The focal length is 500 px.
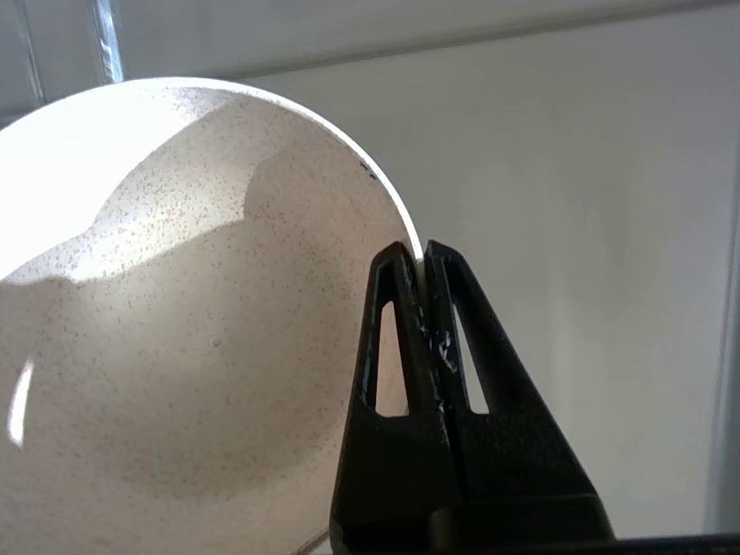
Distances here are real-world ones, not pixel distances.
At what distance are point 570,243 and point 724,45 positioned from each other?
92mm

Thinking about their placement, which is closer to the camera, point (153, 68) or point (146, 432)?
point (146, 432)

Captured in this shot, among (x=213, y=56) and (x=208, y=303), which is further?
(x=213, y=56)

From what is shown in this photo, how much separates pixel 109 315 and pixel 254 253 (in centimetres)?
5.6

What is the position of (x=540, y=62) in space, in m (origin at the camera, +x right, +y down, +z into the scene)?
(0.072, -0.090, 0.208)

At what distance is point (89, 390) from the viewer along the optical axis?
0.577 feet

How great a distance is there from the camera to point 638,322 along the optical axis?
8.62 inches

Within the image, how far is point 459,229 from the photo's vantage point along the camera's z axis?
0.239 m

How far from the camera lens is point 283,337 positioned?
0.180 meters

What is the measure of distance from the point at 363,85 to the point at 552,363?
0.523ft

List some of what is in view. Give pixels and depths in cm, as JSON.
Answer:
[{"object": "cream-white speckled bowl", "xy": [143, 323], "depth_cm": 18.3}]

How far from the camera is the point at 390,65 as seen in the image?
23.1 centimetres

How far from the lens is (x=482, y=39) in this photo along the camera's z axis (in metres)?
0.216

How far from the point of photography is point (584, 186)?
0.703 ft

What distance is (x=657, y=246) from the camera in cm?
21.0

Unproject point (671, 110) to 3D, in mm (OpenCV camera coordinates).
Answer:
(120, -67, 197)

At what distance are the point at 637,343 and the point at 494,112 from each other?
0.398ft
